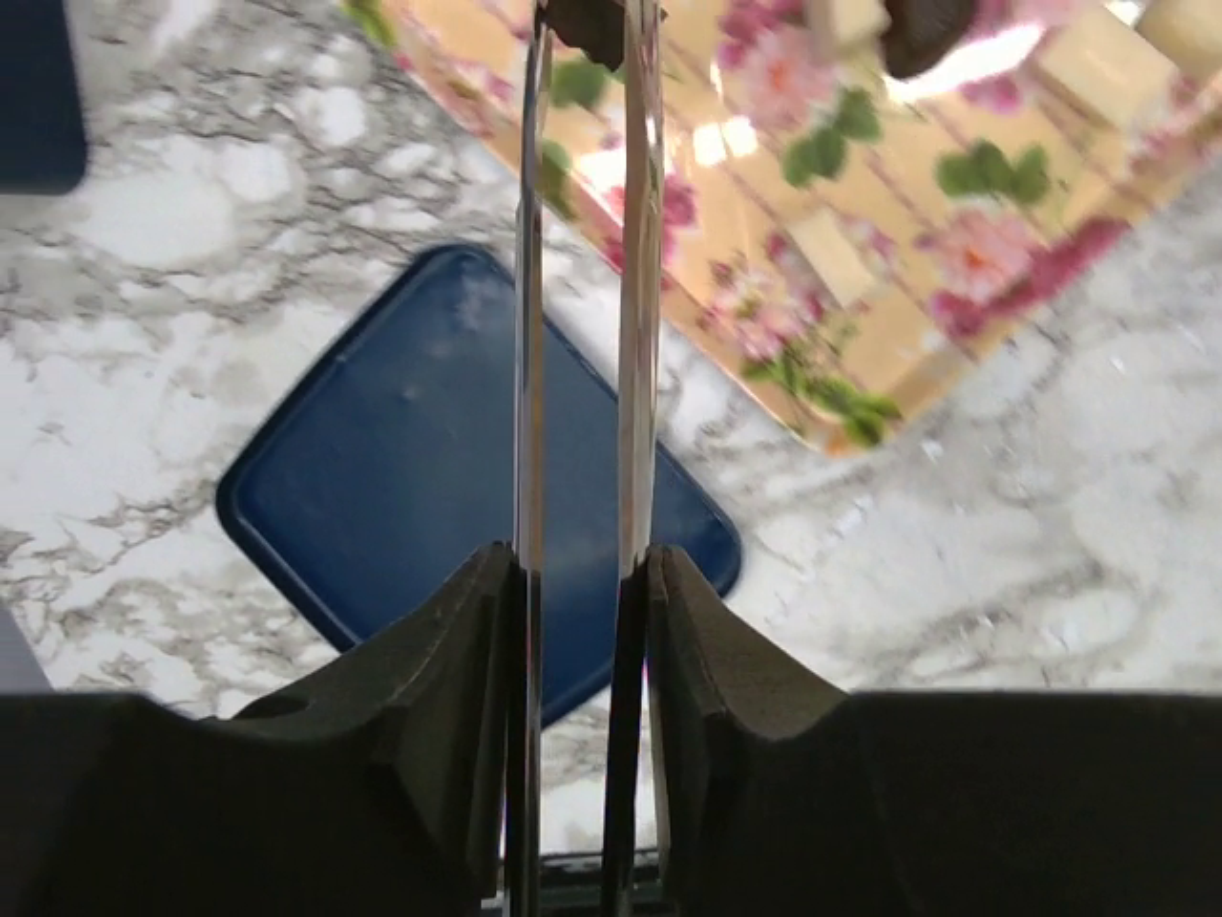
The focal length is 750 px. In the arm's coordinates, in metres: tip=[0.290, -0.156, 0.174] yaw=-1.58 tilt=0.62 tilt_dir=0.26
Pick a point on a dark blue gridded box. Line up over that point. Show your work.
Dark blue gridded box: at (375, 478)
Where the gripper would land: (675, 407)
Offset right in the image ≈ -0.136 m
Offset up in the image ≈ -0.037 m
Image right, in the arm's axes = (cos(yaw), sin(yaw)) = (cos(-1.58), sin(-1.58)) = (-0.009, -1.000)
Image up, in the arm's axes = (-sin(yaw), cos(yaw)) = (1.000, -0.009)
Move = offset right × image right + offset up × image up = -0.136 × (-0.009, -1.000) + (-0.037) × (1.000, -0.009) = (-0.036, 0.136) m
Target = tip + move = (0.290, -0.156) + (-0.036, 0.136) = (0.254, -0.020) m
Length of the move = √((-0.036)² + 0.136²) = 0.141 m
Lined up before moving (within 0.02 m)? 0.141 ≥ 0.02, so no
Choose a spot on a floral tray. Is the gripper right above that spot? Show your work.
Floral tray: at (978, 191)
Where the gripper would land: (675, 407)
Offset right in the image ≈ 0.102 m
Offset up in the image ≈ 0.080 m
Image right, in the arm's axes = (cos(yaw), sin(yaw)) = (cos(-1.58), sin(-1.58)) = (-0.009, -1.000)
Image up, in the arm's axes = (-sin(yaw), cos(yaw)) = (1.000, -0.009)
Move = offset right × image right + offset up × image up = 0.102 × (-0.009, -1.000) + 0.080 × (1.000, -0.009) = (0.079, -0.103) m
Target = tip + move = (0.290, -0.156) + (0.079, -0.103) = (0.369, -0.259) m
Length of the move = √(0.079² + (-0.103)²) = 0.130 m
Lined up (within 0.02 m)? 0.130 ≥ 0.02, so no
